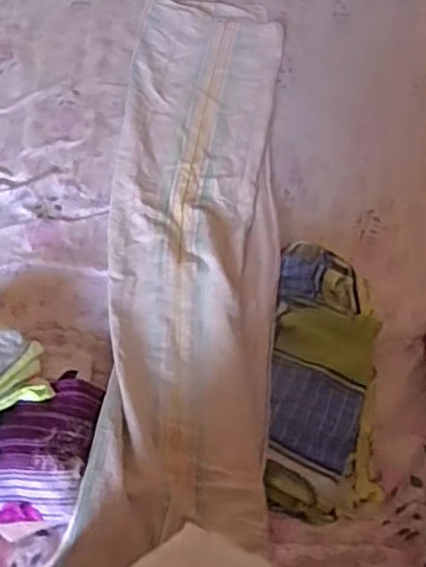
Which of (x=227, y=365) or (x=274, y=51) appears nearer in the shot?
(x=227, y=365)

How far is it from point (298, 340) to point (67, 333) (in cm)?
38.0

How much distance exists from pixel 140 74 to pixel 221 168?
0.916 feet

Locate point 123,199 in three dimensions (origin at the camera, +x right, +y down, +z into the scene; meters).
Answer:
(-0.162, -0.154, 1.127)

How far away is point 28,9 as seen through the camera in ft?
4.322

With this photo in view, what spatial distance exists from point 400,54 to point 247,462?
935mm

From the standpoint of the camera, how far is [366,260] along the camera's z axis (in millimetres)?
1132

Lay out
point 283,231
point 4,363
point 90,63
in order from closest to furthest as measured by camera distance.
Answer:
point 4,363, point 283,231, point 90,63

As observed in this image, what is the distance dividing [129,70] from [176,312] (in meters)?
0.549

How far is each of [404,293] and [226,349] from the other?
35.7 centimetres

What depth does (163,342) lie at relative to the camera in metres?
0.994

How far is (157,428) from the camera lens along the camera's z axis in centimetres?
92.4

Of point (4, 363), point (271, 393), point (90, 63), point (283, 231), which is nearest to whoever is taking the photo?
point (4, 363)

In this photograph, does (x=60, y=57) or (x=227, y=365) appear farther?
(x=60, y=57)

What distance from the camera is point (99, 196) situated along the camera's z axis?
1150 mm

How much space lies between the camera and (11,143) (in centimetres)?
117.9

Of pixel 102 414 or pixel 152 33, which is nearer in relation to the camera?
pixel 102 414

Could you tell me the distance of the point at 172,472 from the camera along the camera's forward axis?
35.09 inches

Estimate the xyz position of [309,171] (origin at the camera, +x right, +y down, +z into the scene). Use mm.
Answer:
(185, -217, 1193)

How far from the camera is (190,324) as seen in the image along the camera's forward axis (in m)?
1.006

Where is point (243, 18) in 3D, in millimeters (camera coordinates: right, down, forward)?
(66, -569, 1315)

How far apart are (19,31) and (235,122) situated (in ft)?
1.661

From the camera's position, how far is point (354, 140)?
1231mm
